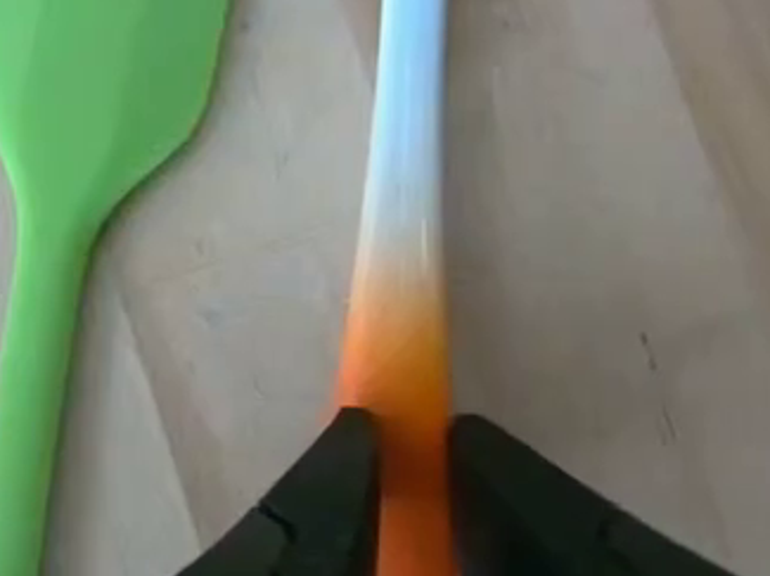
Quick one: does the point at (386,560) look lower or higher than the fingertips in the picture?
In the picture, the point at (386,560) appears lower than the fingertips.
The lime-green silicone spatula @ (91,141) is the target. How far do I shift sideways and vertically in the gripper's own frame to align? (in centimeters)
Move 4.4 cm to the left and 4.2 cm up.
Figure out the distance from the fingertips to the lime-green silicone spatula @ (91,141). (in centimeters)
It's 6.1 cm.
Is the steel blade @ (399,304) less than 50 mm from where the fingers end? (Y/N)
Y
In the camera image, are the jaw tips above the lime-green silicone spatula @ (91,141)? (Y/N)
N.
